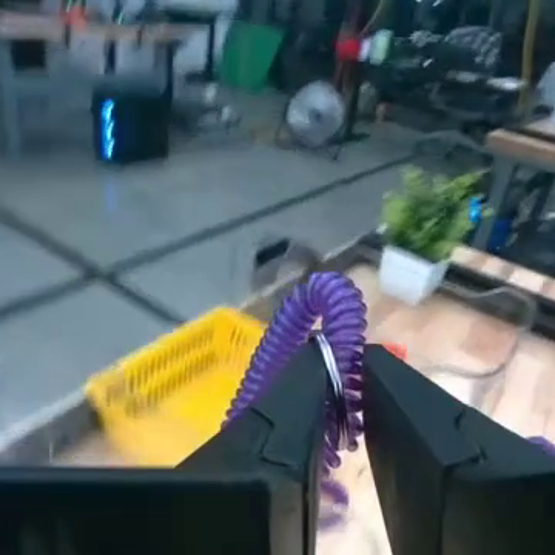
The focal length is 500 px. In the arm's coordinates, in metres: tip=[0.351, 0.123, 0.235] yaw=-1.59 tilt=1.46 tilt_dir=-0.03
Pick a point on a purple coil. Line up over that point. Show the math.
Purple coil: pixel (324, 299)
Where the gripper would land: (345, 369)
Gap right in the picture ≈ -0.006 m
Gap up in the picture ≈ 0.009 m
Picture right, in the arm's axes = (cos(yaw), sin(yaw)) = (cos(-1.59), sin(-1.59)) = (-0.019, -1.000)
Picture up, in the arm's axes = (-sin(yaw), cos(yaw)) = (1.000, -0.019)
Move = gap right × picture right + gap up × picture up = -0.006 × (-0.019, -1.000) + 0.009 × (1.000, -0.019) = (0.009, 0.006) m
New position = tip + move = (0.351, 0.123) + (0.009, 0.006) = (0.360, 0.129) m
Distance to move = √(0.009² + 0.006²) = 0.011 m
Lined up already (within 0.02 m)? 0.011 < 0.02, so yes
